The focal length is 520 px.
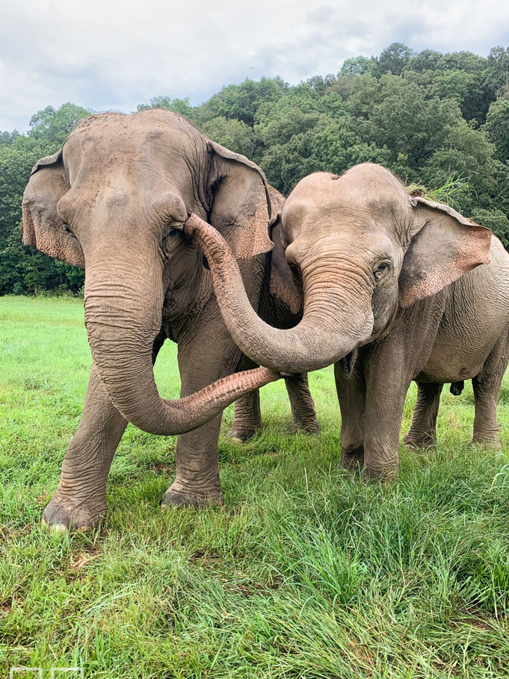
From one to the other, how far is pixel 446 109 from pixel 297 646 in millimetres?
39551

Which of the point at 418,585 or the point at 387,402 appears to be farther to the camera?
the point at 387,402

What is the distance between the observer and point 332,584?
8.86 feet

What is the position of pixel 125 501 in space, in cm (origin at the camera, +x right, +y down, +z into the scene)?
(-100, 126, 407)

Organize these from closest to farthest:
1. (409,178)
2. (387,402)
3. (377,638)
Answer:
(377,638) < (387,402) < (409,178)

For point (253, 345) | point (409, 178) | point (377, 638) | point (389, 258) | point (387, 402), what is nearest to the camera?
point (377, 638)

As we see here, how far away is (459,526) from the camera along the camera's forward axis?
10.3 ft

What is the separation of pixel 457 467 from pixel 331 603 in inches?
78.9

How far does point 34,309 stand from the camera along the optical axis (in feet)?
85.5

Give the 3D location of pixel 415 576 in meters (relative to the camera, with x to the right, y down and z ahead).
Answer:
(0.86, 1.27, 2.80)

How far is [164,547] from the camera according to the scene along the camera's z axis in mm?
3253

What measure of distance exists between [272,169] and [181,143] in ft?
120

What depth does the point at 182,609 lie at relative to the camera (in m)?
2.68

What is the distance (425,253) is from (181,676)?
3.09 meters

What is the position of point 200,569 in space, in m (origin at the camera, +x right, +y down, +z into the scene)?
(-0.31, 1.32, 3.01)

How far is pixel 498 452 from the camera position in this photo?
15.9 feet

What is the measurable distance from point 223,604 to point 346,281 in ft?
6.38

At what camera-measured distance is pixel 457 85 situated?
53537 mm

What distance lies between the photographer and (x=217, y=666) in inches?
89.9

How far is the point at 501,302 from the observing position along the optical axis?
521cm

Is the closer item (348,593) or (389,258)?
(348,593)

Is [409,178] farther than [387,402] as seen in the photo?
Yes

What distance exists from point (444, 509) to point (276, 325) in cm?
200
